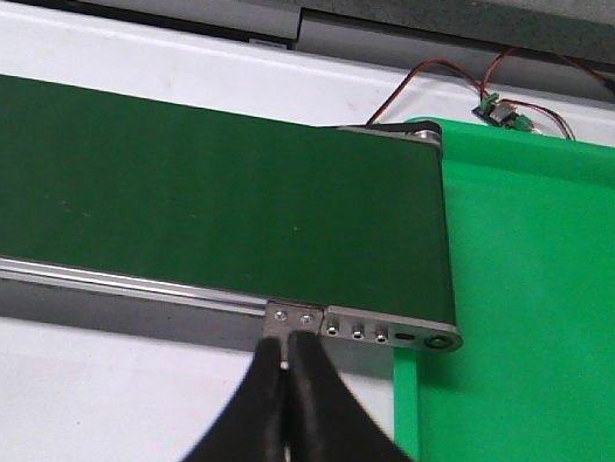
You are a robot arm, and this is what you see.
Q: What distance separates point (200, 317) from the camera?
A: Roughly 354 mm from the viewpoint.
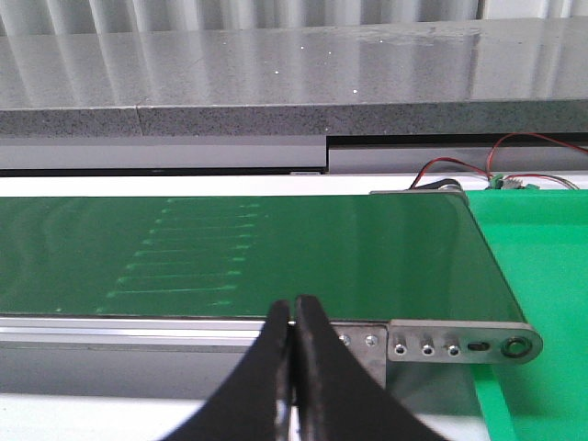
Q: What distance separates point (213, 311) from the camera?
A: Roughly 268 mm from the viewpoint.
